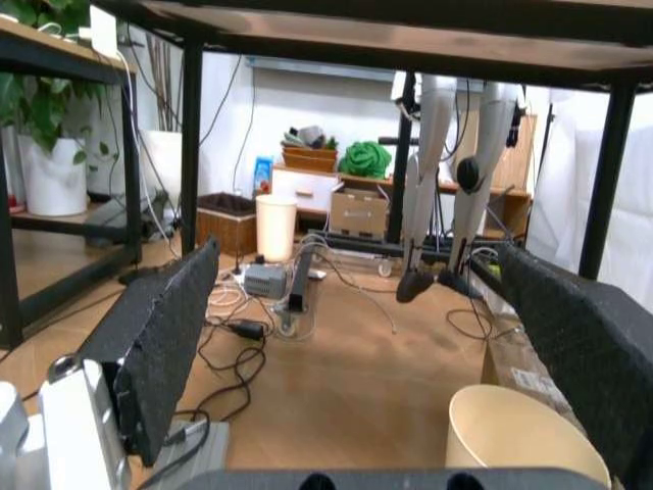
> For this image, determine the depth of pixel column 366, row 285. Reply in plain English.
The z-distance from the camera to pixel column 366, row 285 is 1.8 metres.
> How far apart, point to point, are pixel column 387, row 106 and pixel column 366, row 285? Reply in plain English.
The 3D distance between pixel column 387, row 106 and pixel column 366, row 285 comes to 1.2 metres.
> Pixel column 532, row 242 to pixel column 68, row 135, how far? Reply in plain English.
The real-world distance between pixel column 532, row 242 and pixel column 68, row 135 is approximately 3.3 metres.
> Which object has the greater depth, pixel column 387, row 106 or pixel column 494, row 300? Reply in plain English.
Of pixel column 387, row 106 and pixel column 494, row 300, the one with the larger depth is pixel column 387, row 106.
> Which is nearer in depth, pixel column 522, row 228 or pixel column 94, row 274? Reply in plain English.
Between pixel column 94, row 274 and pixel column 522, row 228, the nearer to the camera turns out to be pixel column 94, row 274.
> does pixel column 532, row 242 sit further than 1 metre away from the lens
Yes.
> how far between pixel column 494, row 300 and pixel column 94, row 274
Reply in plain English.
The straight-line distance between pixel column 494, row 300 and pixel column 94, row 274 is 1.9 metres.
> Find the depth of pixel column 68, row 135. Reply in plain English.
Pixel column 68, row 135 appears at a camera distance of 2.4 metres.
